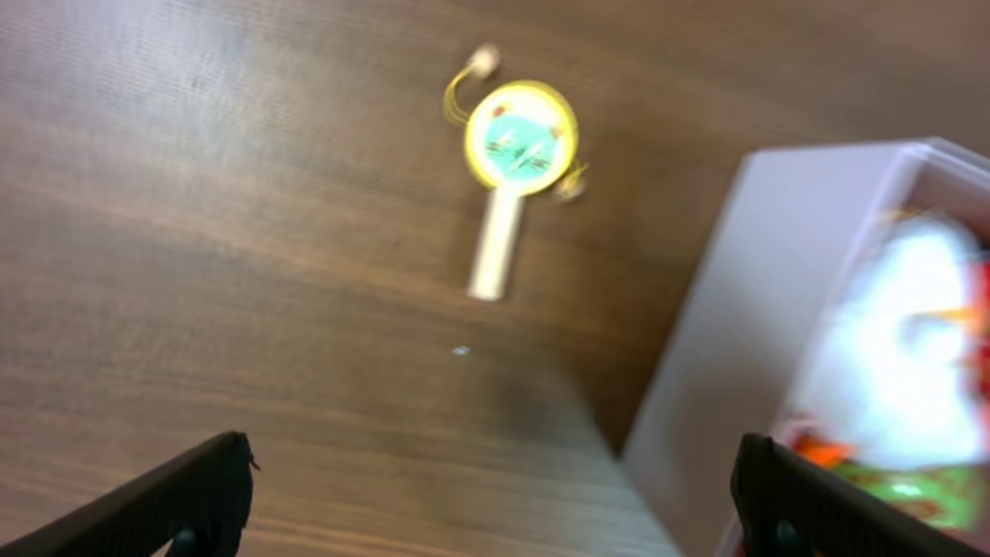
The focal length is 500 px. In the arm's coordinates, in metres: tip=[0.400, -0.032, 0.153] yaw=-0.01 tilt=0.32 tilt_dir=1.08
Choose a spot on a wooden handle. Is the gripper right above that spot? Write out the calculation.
Wooden handle: pixel (492, 257)
Spot straight below the gripper: (445, 289)
Offset right in the picture: about 0.021 m
Offset up in the picture: about 0.018 m
Picture right, in the arm's axes = (cos(yaw), sin(yaw)) = (cos(-0.01), sin(-0.01)) = (1.000, -0.010)
Picture up, in the arm's axes = (-sin(yaw), cos(yaw)) = (0.010, 1.000)
Move = offset right * picture right + offset up * picture up = 0.021 * (1.000, -0.010) + 0.018 * (0.010, 1.000) = (0.021, 0.018) m
New position = tip + move = (0.400, -0.032) + (0.021, 0.018) = (0.421, -0.014) m
Distance to move = sqrt(0.021^2 + 0.018^2) = 0.028 m
Lined up (within 0.02 m)? 0.028 >= 0.02, so no
